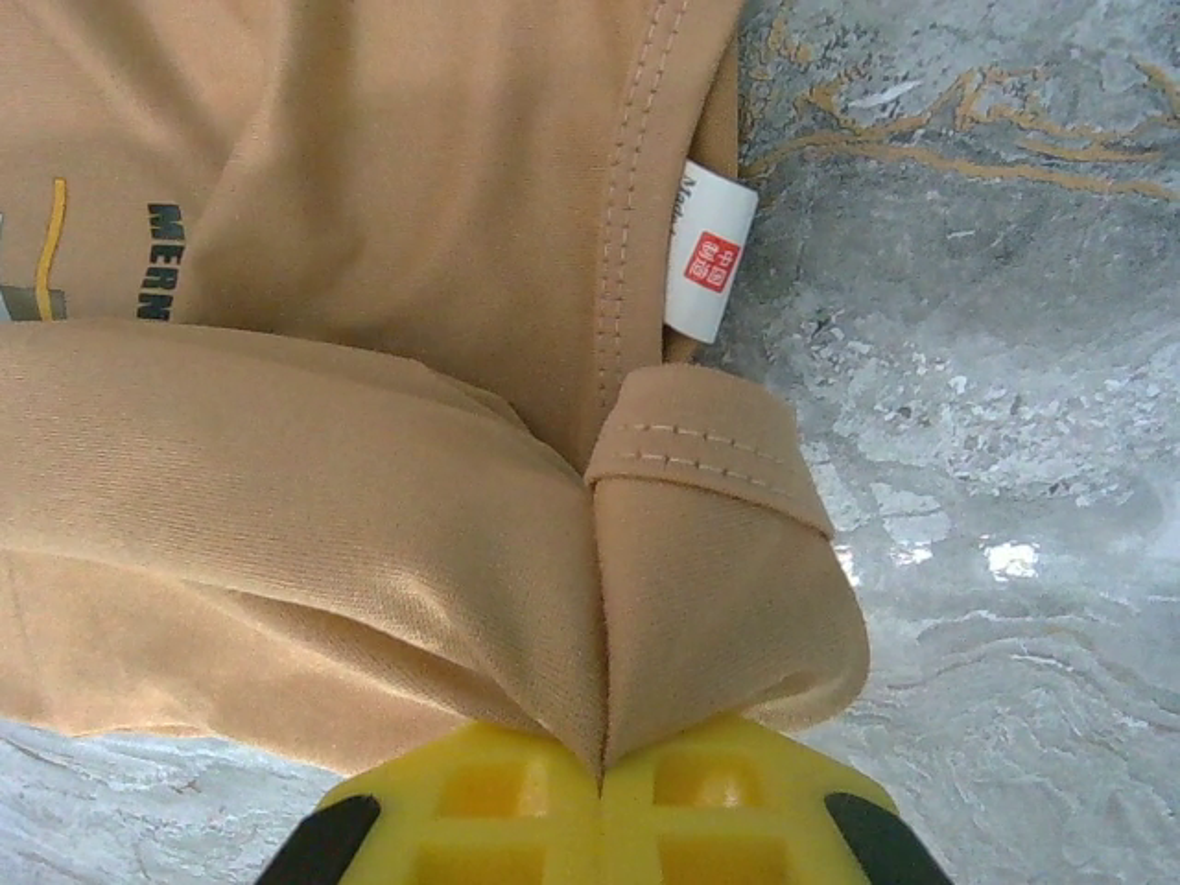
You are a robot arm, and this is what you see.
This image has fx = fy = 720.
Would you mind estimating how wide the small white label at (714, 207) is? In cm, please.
1.2 cm, roughly.
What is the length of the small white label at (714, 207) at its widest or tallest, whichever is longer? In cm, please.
Estimated 2.6 cm.
